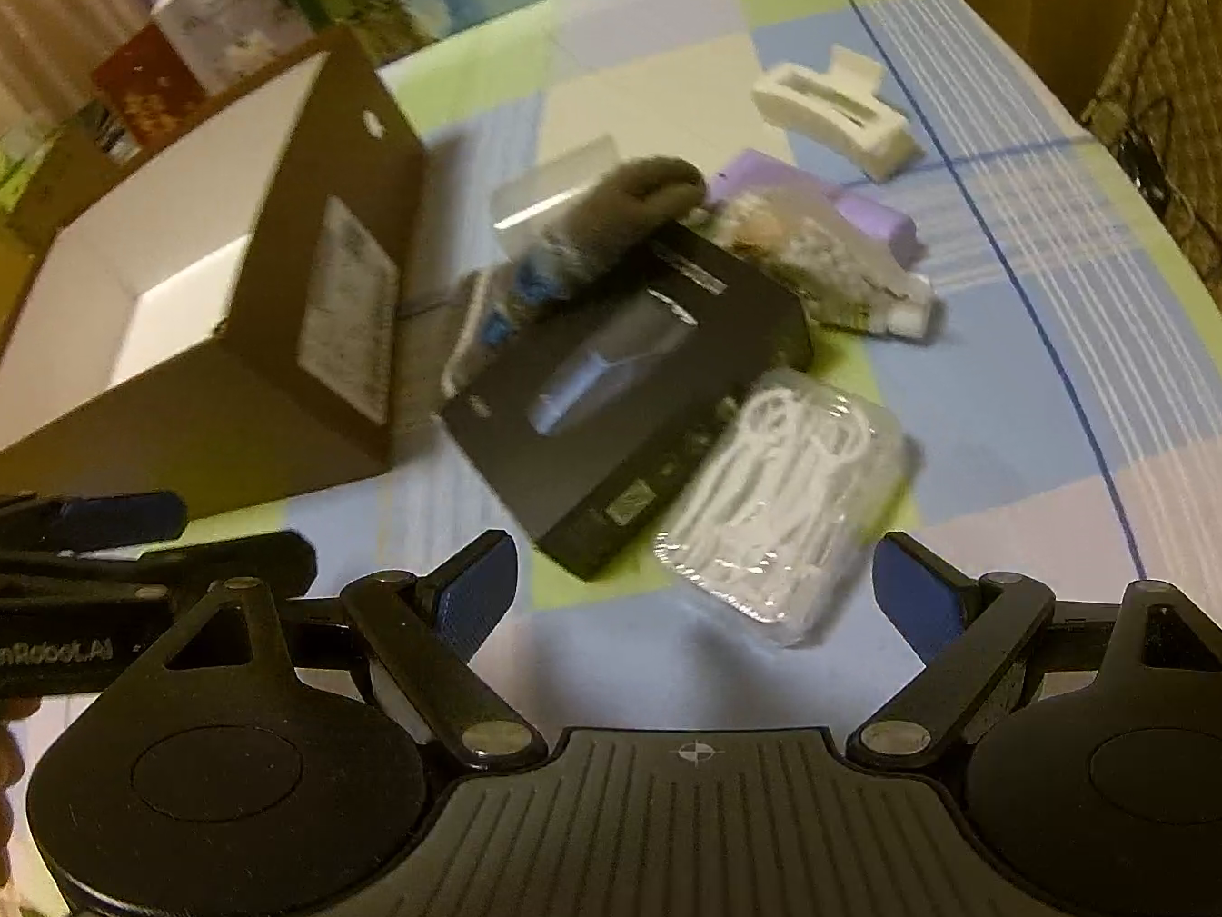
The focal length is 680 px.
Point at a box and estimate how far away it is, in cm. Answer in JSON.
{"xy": [593, 416], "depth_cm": 23.5}
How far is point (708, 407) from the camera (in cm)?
23.5
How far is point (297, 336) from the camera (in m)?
0.246
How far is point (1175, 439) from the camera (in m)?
0.217
